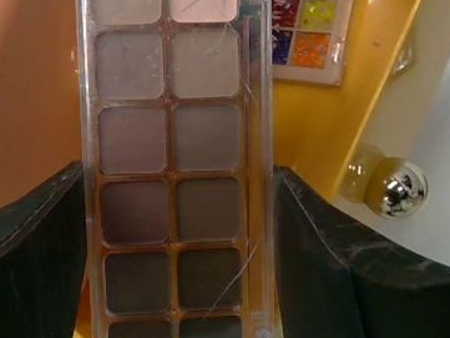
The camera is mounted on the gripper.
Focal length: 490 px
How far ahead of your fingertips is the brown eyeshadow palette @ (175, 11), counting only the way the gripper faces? Approximately 2.7cm
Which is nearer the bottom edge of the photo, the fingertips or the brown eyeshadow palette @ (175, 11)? The fingertips
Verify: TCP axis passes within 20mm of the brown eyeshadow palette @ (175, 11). No
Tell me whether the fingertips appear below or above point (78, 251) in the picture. Above
